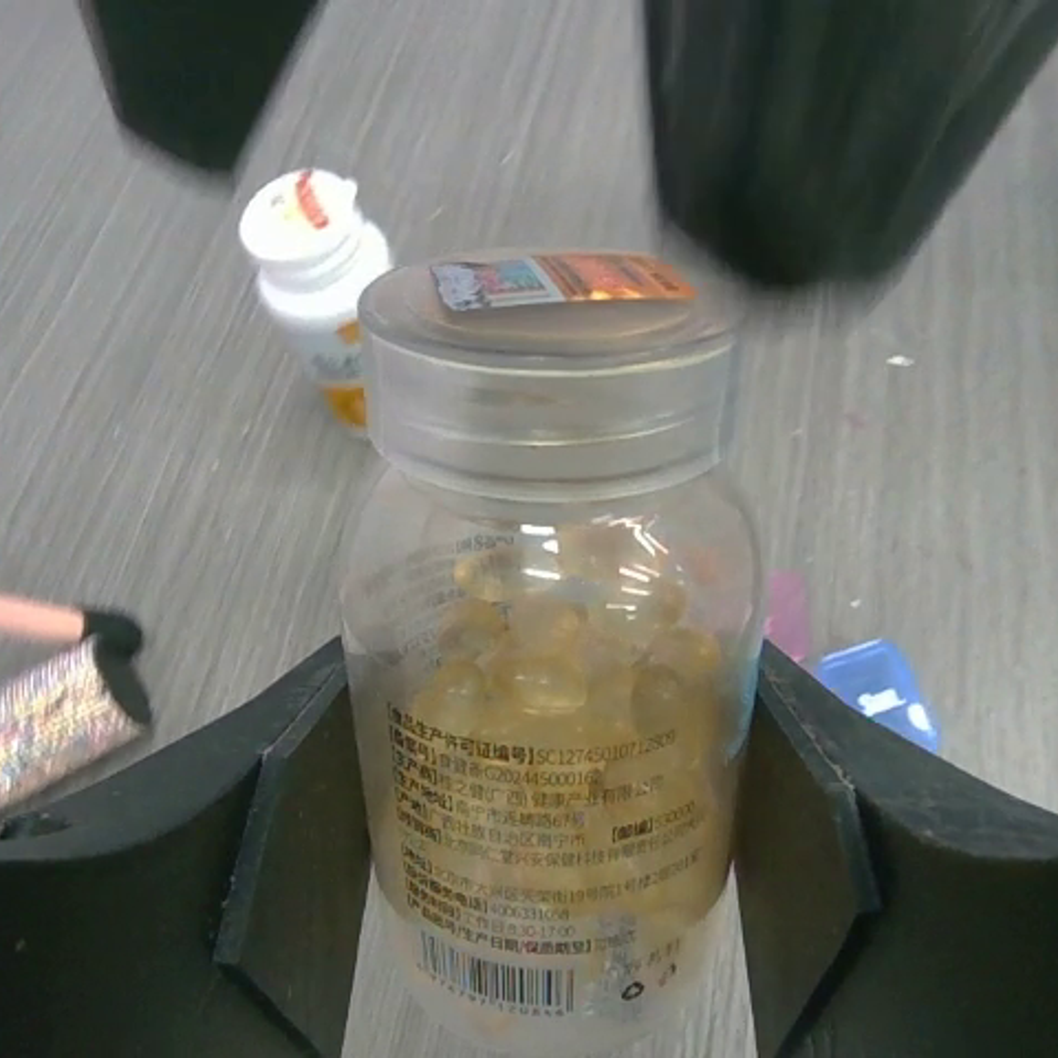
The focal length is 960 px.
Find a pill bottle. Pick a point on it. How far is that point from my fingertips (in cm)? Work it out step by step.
Where the fingertips would meet: at (545, 648), depth ≈ 14.9 cm
Pill bottle: at (549, 583), depth ≈ 9.4 cm
Ahead = object depth − fingertip depth = 9.4 − 14.9 = -5.5 cm
Right of the fingertips ≈ 0.2 cm
Down from the fingertips ≈ -1.3 cm
Distance = √(ahead² + right² + down²) = √((-5.5)² + 0.2² + (-1.3)²) = 5.7 cm
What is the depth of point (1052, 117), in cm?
44.1
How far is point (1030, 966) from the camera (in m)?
0.05
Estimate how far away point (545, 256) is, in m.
0.10
